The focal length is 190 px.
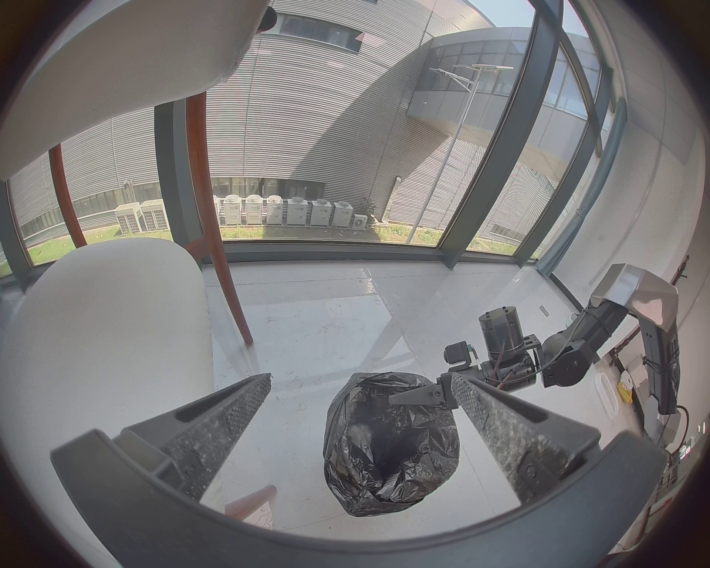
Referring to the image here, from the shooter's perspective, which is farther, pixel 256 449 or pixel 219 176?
pixel 219 176

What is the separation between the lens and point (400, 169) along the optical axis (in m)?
0.823

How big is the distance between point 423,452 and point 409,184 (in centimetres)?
103.9

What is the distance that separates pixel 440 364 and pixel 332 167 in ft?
2.998

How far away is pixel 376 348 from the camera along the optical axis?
67.0cm

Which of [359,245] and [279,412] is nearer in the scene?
[279,412]

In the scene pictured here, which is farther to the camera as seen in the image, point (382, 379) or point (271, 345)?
point (271, 345)

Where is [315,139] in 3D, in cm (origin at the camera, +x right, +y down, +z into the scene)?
(-15.3, -55.6, 62.4)

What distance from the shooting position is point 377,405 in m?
0.305

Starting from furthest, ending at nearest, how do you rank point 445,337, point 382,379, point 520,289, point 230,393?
1. point 520,289
2. point 445,337
3. point 382,379
4. point 230,393

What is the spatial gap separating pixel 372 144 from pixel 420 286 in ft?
2.396

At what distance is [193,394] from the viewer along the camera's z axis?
0.336 ft

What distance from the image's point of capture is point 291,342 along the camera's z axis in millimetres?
596

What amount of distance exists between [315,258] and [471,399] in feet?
2.973

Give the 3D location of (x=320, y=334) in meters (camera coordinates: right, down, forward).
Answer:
(-0.123, 0.170, 0.650)

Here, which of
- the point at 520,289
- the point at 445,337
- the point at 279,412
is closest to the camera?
the point at 279,412

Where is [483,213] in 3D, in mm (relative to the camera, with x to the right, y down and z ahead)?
(779, -433, 1001)

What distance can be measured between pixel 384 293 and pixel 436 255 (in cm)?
61.4

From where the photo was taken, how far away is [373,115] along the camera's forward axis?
0.611 meters

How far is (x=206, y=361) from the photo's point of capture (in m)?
0.131

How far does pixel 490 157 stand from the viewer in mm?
858

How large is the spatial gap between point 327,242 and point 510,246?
1967 millimetres

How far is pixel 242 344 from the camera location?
0.540 metres
